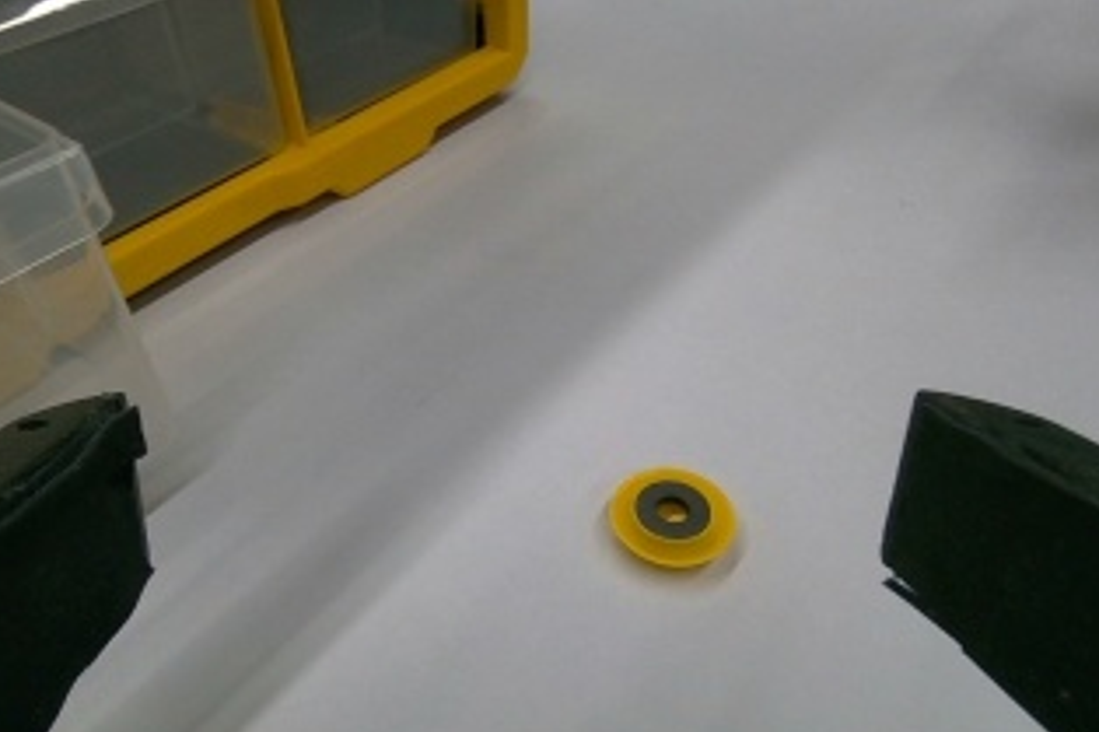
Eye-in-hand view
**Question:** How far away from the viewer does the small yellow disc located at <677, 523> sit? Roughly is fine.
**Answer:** About 18 centimetres from the camera.

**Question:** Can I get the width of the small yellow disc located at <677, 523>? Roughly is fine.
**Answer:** I'd estimate 3 centimetres.

